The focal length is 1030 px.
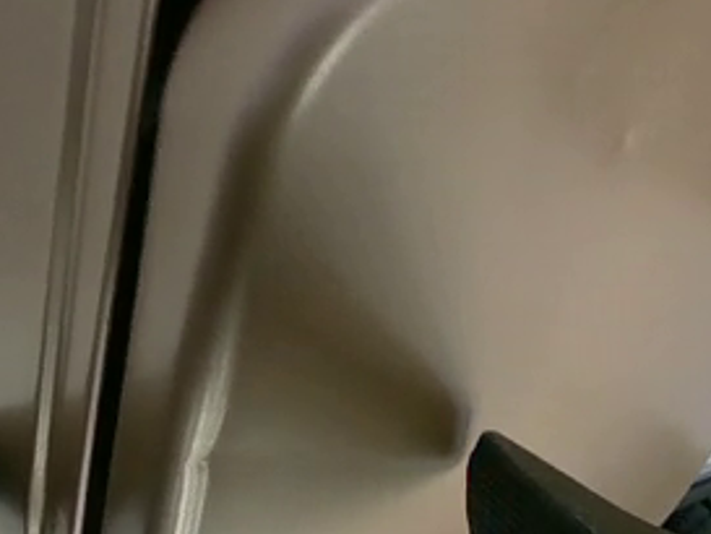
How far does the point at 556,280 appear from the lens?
0.472 ft

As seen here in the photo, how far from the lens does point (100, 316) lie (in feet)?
0.345

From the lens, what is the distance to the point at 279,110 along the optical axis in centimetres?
8.9

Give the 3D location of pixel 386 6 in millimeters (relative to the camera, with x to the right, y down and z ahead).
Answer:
(2, -22, 90)

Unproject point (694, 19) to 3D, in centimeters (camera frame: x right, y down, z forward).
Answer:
(4.0, -2.9, 12.8)

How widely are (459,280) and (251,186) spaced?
0.136ft

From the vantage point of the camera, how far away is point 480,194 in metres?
0.118

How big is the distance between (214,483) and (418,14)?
56 millimetres

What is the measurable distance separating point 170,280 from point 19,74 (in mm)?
28

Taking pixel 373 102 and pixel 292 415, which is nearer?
pixel 373 102

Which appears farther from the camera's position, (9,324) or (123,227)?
(9,324)

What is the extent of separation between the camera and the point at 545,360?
0.159 m

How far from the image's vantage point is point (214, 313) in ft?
0.325

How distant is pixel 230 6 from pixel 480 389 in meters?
0.076

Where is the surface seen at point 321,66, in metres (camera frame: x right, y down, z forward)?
(-0.003, -0.017, 0.089)

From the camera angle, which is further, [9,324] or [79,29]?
[9,324]

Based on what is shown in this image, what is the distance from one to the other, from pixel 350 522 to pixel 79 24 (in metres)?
0.081

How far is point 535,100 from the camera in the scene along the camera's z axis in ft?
0.376

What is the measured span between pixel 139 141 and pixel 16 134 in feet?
0.068

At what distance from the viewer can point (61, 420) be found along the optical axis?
0.116m

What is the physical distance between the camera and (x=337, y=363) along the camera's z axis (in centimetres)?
11.7
